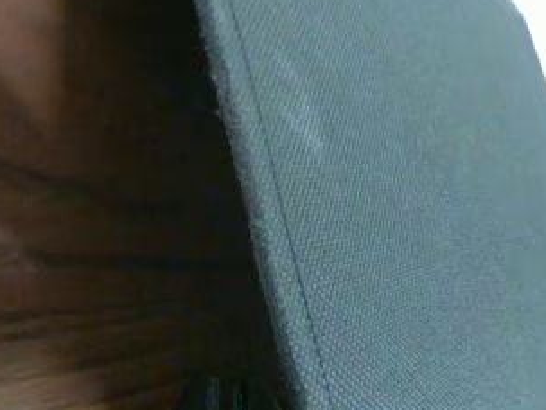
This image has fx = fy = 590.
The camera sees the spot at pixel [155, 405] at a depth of 0.132 metres.
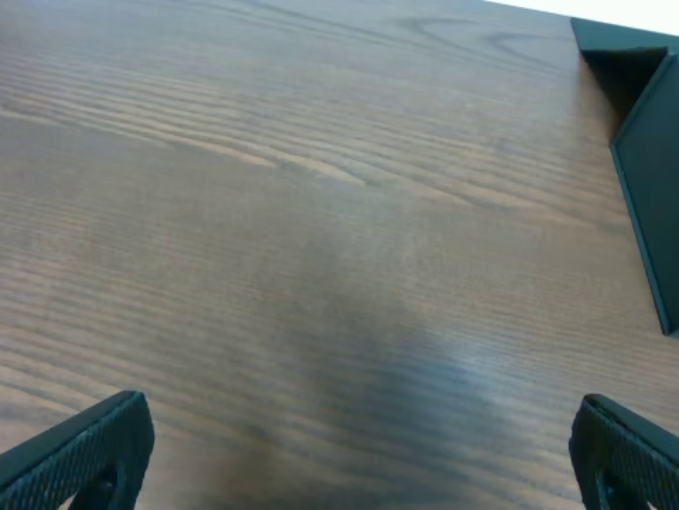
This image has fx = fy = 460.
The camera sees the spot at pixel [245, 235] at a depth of 0.276 metres.
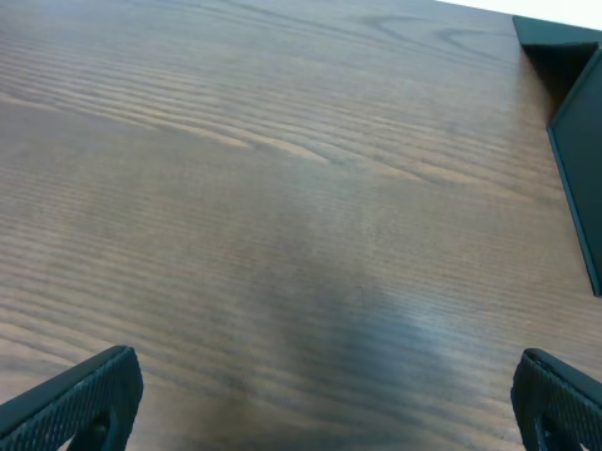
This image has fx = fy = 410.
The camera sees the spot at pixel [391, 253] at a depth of 0.261 metres.
